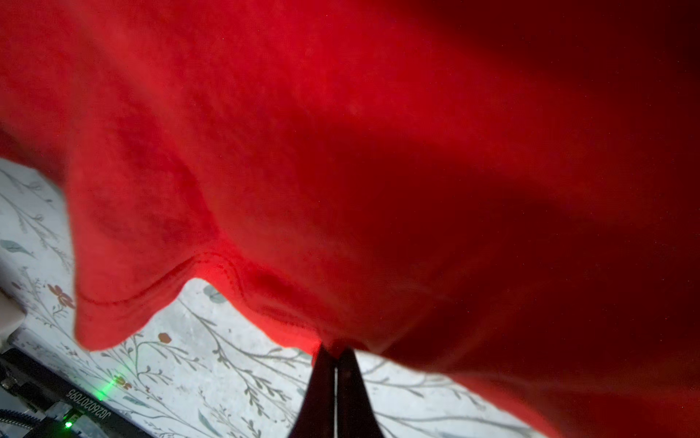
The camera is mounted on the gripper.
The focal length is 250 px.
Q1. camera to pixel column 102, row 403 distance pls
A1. 22.4 cm

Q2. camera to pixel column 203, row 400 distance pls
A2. 15.9 cm

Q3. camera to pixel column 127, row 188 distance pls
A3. 6.6 cm

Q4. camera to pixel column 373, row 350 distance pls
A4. 8.8 cm

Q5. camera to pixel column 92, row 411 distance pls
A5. 22.2 cm

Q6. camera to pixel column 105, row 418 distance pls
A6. 22.2 cm

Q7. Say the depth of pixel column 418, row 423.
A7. 10.5 cm

